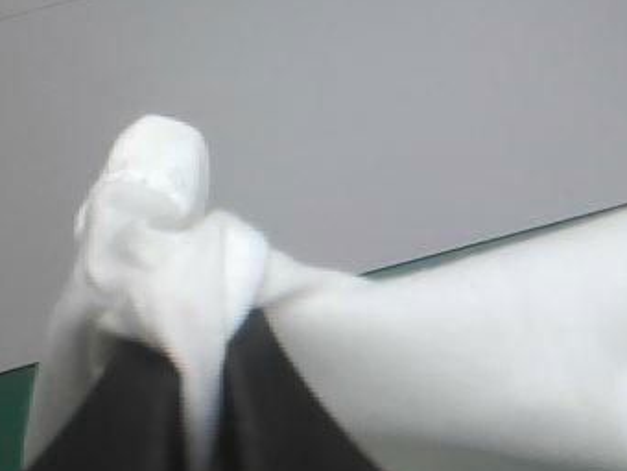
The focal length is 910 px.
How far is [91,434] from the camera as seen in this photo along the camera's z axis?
0.278 feet

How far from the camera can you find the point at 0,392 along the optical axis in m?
0.599

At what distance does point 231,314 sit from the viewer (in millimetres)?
109

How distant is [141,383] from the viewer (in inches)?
3.70

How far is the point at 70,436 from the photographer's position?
0.084m

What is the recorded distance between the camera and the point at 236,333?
10.6cm

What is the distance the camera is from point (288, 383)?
9.7 centimetres

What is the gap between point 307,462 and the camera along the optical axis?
0.082m
